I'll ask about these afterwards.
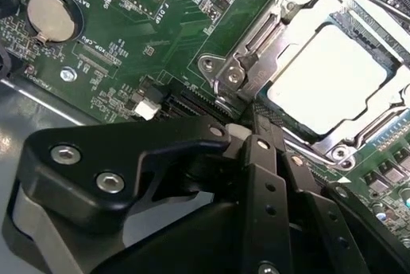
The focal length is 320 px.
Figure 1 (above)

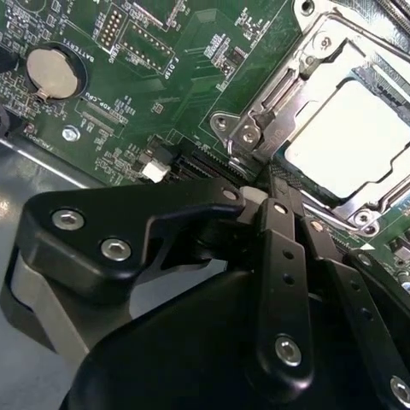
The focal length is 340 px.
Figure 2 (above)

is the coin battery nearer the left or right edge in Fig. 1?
left
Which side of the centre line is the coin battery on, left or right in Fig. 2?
left
